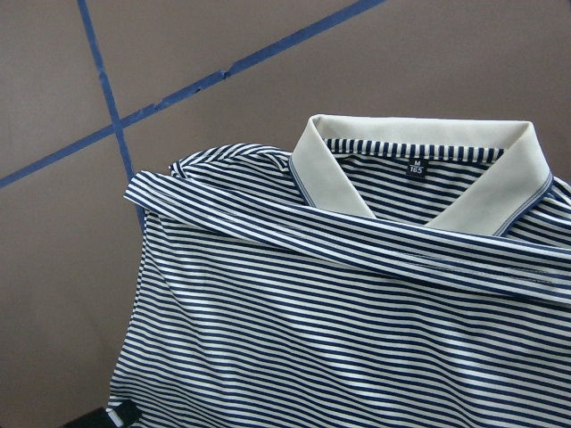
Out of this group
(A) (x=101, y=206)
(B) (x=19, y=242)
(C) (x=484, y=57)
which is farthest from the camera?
(B) (x=19, y=242)

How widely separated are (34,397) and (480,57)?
1.782 feet

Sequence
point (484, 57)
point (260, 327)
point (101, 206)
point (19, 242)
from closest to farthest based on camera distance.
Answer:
point (484, 57)
point (260, 327)
point (101, 206)
point (19, 242)

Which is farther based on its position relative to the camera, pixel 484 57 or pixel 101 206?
pixel 101 206

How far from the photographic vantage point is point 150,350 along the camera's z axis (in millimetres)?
362

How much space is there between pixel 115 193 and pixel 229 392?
0.219 m

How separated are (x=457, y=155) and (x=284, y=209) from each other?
0.439ft

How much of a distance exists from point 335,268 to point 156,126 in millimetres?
220

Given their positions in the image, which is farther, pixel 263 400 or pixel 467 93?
pixel 263 400

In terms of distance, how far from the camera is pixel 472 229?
0.953ft

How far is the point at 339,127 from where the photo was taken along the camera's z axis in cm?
32.4

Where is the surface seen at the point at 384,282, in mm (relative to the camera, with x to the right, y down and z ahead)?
(72, 51, 303)

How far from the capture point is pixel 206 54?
1.234 ft

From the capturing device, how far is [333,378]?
316 millimetres

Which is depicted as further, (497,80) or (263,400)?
(263,400)

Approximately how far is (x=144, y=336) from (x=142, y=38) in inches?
11.05

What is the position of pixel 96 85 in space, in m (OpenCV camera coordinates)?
(-0.192, -0.129, 0.417)

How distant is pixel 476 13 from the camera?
11.93 inches

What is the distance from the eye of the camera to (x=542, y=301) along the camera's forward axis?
0.272 meters

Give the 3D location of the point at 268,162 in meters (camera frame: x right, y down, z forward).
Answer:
(-0.015, -0.041, 0.341)

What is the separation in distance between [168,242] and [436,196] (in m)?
0.225

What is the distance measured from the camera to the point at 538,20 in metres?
0.290

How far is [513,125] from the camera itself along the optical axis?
28.8 cm
